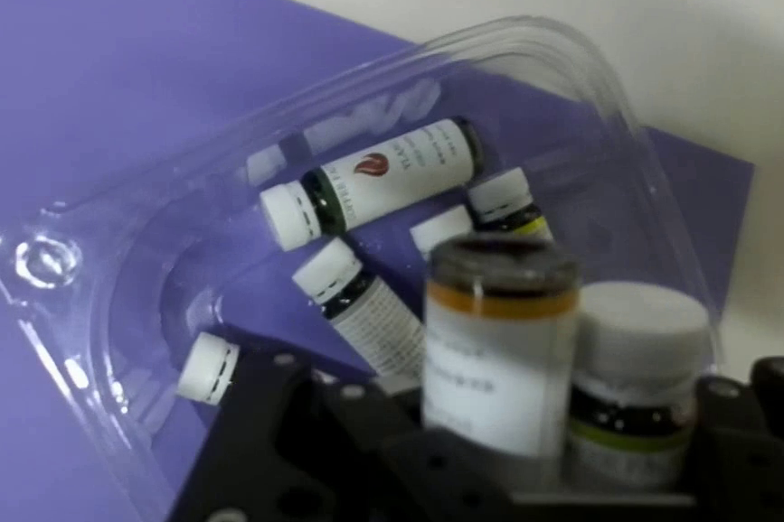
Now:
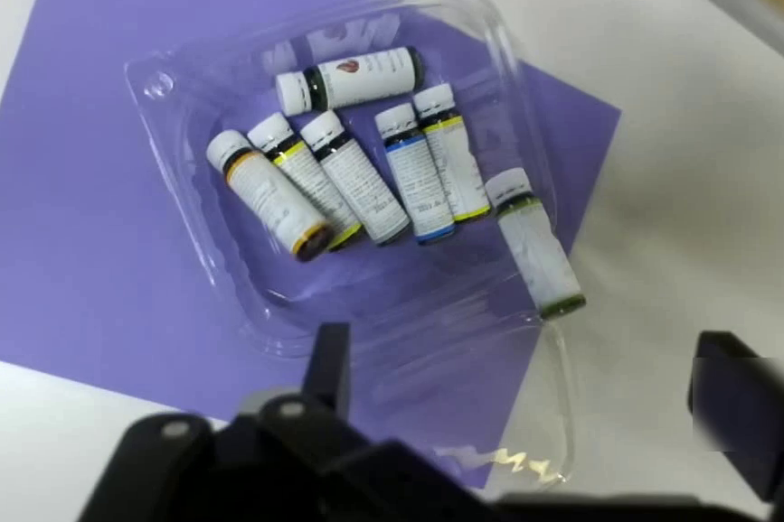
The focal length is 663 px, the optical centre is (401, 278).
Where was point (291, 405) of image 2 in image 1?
on the gripper
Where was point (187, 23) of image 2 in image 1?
[110, 126]
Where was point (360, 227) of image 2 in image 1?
hidden
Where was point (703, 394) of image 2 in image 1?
on the gripper
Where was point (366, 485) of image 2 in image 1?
on the gripper
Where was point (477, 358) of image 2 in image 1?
out of view
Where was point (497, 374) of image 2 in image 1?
out of view
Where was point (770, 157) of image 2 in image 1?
out of view
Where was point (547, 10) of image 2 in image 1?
[647, 37]
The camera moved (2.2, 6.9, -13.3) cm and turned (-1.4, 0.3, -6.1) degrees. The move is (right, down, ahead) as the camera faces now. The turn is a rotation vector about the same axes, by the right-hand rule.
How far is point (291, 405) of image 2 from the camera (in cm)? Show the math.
In image 1: it moves with the camera, so can't triangulate
Depth ≈ 11.5 cm
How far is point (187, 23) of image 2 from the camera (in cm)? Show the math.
In image 1: (110, 126)
Lens distortion: small
Without the rotation = (110, 126) rotated by (1.4, -0.3, 6.1) degrees = (123, 78)
Shift in x = 123 - 187 = -64 px
Pixels from centre = 123 - 401 = -278 px
Depth = (focal length · move right - pixels from centre · move ahead) / shift = (663 · 2.2 - (-278) · (-13.3)) / (-64) = (1458.6 - 3697.4) / (-64) = -2238.8 / (-64) = 35.0 cm
